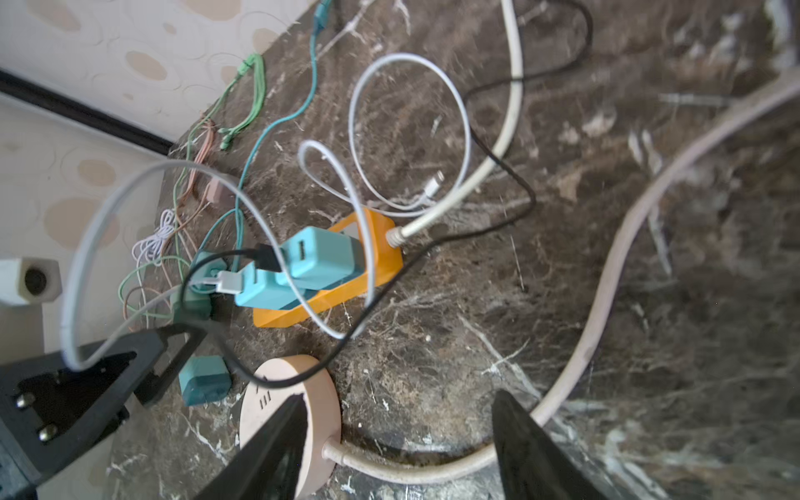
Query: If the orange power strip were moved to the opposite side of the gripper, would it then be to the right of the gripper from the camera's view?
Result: Yes.
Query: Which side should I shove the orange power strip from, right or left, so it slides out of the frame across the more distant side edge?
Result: Left.
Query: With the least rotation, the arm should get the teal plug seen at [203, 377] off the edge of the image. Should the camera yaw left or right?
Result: Right.
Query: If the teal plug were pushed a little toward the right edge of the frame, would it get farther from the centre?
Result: No.
